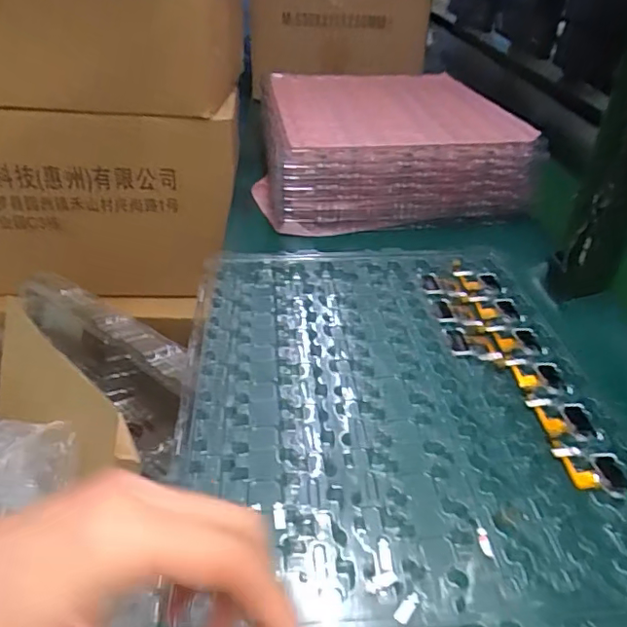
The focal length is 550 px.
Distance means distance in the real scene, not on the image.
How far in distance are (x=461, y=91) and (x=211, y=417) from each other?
0.666 meters

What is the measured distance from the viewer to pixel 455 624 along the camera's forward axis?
0.266 metres

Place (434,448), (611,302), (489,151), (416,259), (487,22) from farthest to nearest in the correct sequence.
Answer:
(487,22), (489,151), (416,259), (611,302), (434,448)

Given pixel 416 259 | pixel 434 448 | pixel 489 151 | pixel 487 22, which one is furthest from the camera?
pixel 487 22

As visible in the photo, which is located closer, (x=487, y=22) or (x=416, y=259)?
(x=416, y=259)

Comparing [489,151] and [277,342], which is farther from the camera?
[489,151]

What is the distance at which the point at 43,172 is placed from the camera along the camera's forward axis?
72.4cm

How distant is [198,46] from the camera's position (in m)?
0.754

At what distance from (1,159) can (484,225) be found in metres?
0.616

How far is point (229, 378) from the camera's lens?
16.64 inches

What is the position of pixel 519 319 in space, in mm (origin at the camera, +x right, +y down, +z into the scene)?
(182, 6, 487)

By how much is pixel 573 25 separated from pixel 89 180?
1.178m

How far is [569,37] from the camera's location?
1348 millimetres

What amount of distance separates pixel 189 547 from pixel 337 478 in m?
0.162

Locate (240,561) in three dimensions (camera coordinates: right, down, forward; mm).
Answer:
(-25, 84, 188)

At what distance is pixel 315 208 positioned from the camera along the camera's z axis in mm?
623

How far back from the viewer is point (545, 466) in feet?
1.172

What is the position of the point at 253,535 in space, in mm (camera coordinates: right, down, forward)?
(-22, 81, 200)

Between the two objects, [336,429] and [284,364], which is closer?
[336,429]

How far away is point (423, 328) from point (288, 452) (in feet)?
0.584

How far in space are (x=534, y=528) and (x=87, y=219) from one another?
0.681 metres

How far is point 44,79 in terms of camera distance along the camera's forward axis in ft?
2.228

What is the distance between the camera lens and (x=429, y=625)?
266 millimetres
